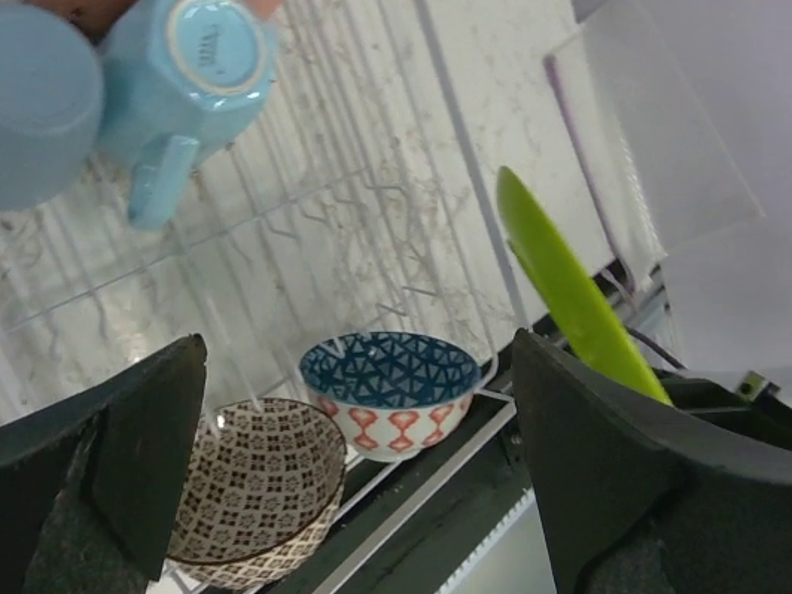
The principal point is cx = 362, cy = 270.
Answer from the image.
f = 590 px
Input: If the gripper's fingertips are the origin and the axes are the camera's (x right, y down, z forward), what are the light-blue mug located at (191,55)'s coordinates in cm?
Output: (-7.4, -11.3, 10.5)
